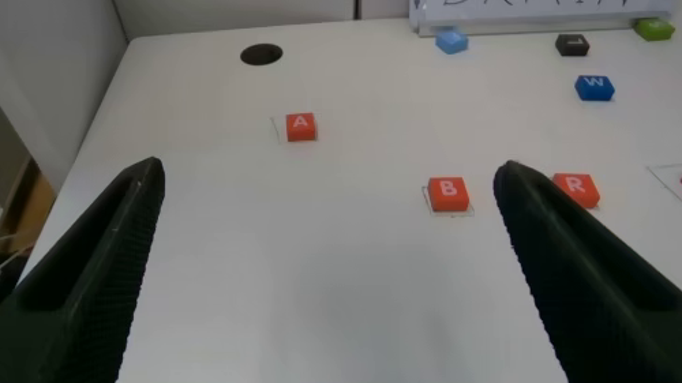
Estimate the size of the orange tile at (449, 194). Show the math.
True size ≈ 3.4 cm
Edge pixels: (428, 194), (468, 194)
Size in pixels = 468 - 428 = 40 px
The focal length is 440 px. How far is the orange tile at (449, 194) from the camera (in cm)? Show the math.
Depth = focal length × true size / size in pixels = 440 × 3.4 / 40 = 37.4 cm
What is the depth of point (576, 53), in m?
0.551
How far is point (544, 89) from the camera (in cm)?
51.2
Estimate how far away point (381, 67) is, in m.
0.565
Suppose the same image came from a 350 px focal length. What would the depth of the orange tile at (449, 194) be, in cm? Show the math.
Depth = focal length × true size / size in pixels = 350 × 3.4 / 40 = 29.8 cm
